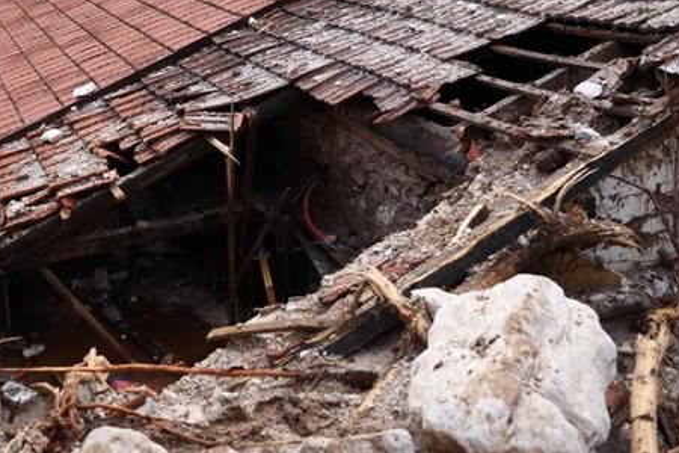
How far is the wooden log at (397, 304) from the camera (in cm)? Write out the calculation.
Edge pixels: (368, 268), (427, 341)
Real size ≈ 40.0 cm
Apparent size = √((427 - 368)² + (341 - 268)²) = 94 px
Focal length ≈ 760 px
Depth = focal length · real size / apparent size = 760 · 40.0 / 94 = 323.4 cm
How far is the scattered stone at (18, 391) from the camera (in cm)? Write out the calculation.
Edge pixels: (3, 383), (32, 400)
Real size ≈ 18.1 cm
Apparent size = √((32 - 3)² + (400 - 383)²) = 34 px
Depth = focal length · real size / apparent size = 760 · 18.1 / 34 = 404.6 cm
